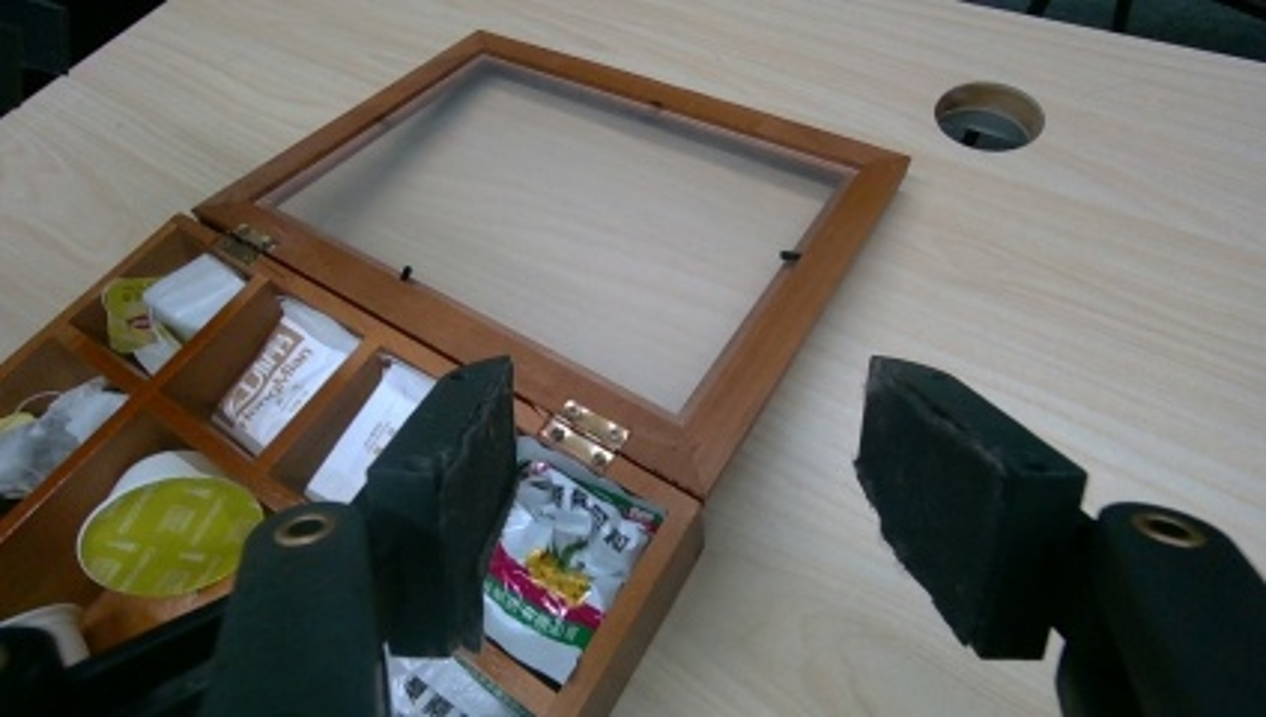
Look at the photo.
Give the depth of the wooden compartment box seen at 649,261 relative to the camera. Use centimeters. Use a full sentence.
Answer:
The wooden compartment box seen at 649,261 appears at a camera distance of 29.8 cm.
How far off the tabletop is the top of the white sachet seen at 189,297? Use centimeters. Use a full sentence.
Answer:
The top of the white sachet seen at 189,297 is 4.9 cm above the tabletop.
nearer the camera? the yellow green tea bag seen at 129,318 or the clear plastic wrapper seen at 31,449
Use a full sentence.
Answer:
Of the clear plastic wrapper seen at 31,449 and the yellow green tea bag seen at 129,318, the one nearer the lens is the clear plastic wrapper.
